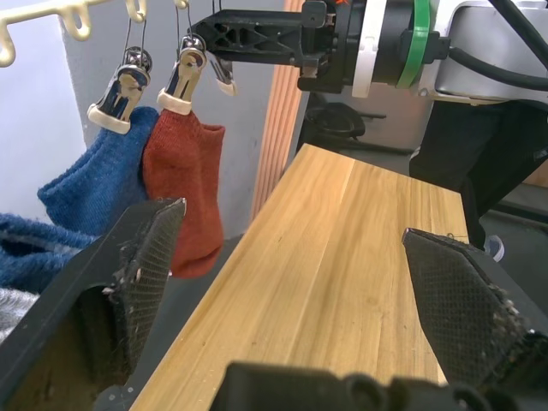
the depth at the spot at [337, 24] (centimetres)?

17.3 centimetres

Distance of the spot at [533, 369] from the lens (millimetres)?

61 millimetres

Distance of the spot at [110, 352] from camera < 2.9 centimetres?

no

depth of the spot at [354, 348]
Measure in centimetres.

31.6 centimetres

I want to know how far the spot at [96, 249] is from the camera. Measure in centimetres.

6.8 centimetres

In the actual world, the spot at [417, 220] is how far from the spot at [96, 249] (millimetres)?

484 millimetres

